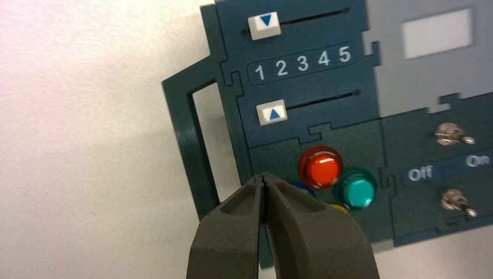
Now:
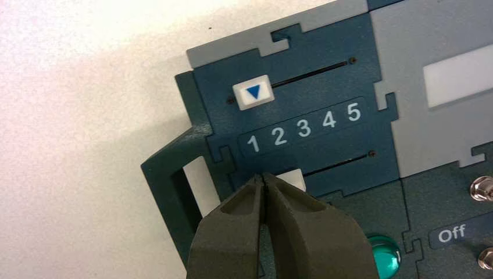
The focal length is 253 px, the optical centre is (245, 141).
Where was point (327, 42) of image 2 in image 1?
out of view
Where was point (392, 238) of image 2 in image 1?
[370, 173]
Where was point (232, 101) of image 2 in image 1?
[246, 32]
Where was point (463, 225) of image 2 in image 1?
[430, 167]
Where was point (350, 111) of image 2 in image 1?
[341, 53]
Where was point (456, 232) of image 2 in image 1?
[424, 172]
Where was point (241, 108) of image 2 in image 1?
[253, 38]
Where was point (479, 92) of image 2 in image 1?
[446, 50]
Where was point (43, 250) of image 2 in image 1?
[44, 186]
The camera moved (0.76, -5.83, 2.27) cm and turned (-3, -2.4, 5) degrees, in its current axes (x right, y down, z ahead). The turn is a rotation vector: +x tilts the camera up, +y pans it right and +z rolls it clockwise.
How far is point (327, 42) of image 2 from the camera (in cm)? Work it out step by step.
In image 1: out of view, so can't triangulate
Depth by eye ≈ 13.6 cm
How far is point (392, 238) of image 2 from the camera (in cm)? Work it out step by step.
In image 1: (370, 173)
Lens distortion: small
Without the rotation = (370, 173) rotated by (3, 2.4, -5) degrees = (385, 149)
Shift in y = 149 - 238 = -89 px
Pixels from centre = 149 - 141 = 8 px
Depth = (focal length * move down - pixels from centre * move ahead) / shift = (253 * (-5.83) - 8 * 2.27) / (-89) = (-1474.99 - 18.16) / (-89) = -1493.15 / (-89) = 16.8 cm
